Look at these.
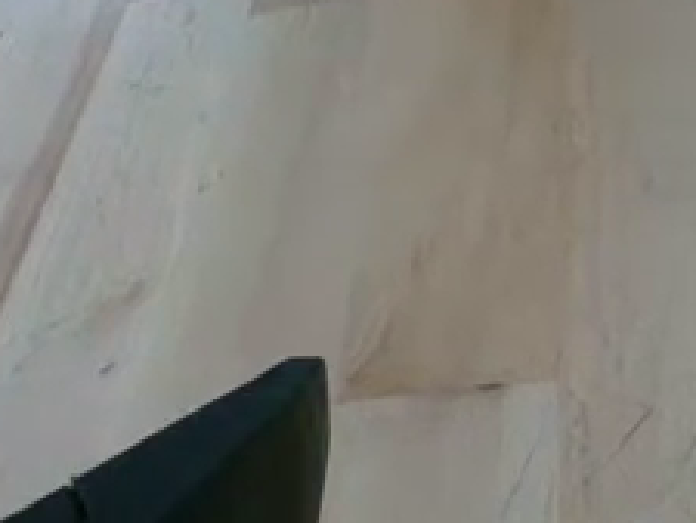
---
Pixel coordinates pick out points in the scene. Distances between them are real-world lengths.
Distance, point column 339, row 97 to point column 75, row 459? around 0.100 m
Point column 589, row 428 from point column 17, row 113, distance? around 0.195 m
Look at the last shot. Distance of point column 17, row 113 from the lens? around 0.294 m
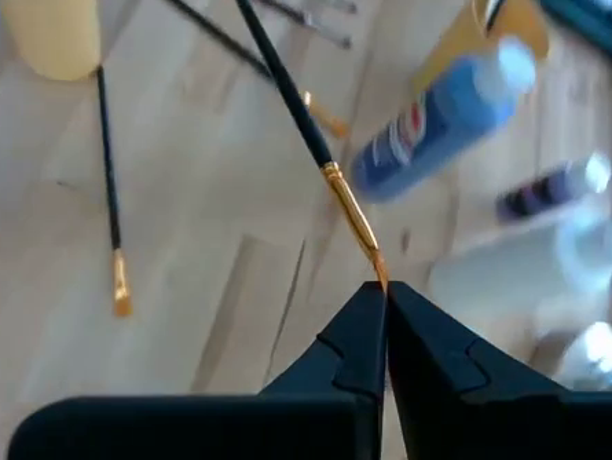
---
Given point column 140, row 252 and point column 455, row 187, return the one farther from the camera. point column 455, row 187
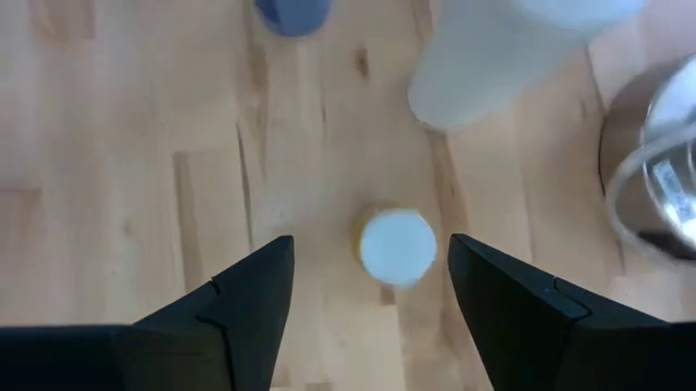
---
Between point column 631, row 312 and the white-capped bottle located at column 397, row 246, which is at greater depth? the white-capped bottle located at column 397, row 246
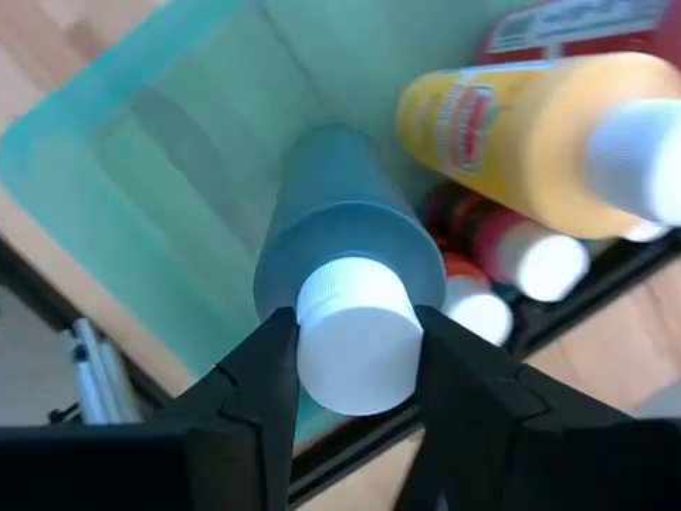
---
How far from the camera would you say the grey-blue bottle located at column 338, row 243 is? around 0.115 m
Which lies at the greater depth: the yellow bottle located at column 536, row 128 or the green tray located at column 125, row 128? the green tray
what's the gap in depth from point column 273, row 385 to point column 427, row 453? around 0.119 m
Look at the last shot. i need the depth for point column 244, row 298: around 0.266 m
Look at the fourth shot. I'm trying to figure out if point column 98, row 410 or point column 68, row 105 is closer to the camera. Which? point column 68, row 105
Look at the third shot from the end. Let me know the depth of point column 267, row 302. around 0.319 m
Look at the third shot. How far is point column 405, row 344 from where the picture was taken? around 0.219 m
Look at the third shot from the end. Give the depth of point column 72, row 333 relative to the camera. around 0.275 m
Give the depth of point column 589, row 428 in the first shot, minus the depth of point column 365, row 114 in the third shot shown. -0.059 m
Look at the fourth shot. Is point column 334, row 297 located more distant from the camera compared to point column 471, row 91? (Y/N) N
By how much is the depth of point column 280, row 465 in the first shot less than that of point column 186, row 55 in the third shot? 0.134 m
